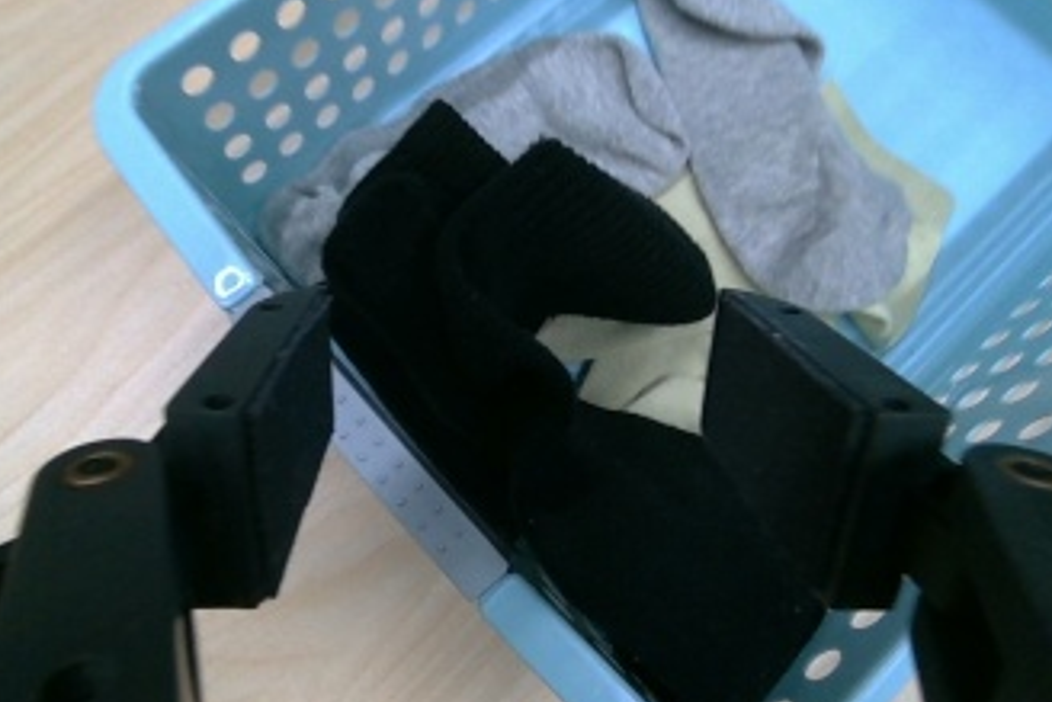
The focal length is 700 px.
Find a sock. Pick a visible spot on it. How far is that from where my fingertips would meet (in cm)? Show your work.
Where the fingertips would meet: pixel (537, 352), depth ≈ 11.2 cm
Sock: pixel (813, 219), depth ≈ 22.1 cm
Ahead = object depth - fingertip depth = 22.1 - 11.2 = 10.9 cm
Right of the fingertips ≈ 9.8 cm
Down from the fingertips ≈ -4.0 cm
Distance = √(ahead² + right² + down²) = √(10.9² + 9.8² + (-4.0)²) = 15.2 cm
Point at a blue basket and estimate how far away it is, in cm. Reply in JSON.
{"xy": [992, 62], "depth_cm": 26.0}
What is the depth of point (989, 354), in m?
0.208
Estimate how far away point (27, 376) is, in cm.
22.8
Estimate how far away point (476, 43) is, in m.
0.250
